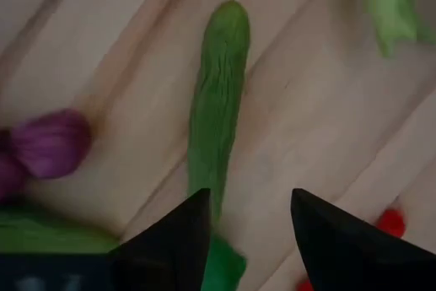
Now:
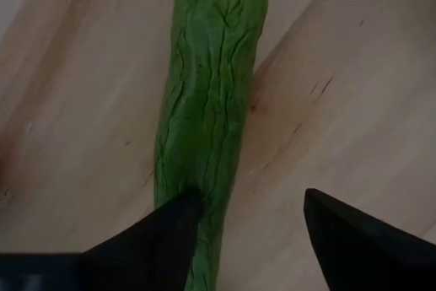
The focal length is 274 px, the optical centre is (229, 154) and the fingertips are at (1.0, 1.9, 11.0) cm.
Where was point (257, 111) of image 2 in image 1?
[248, 95]
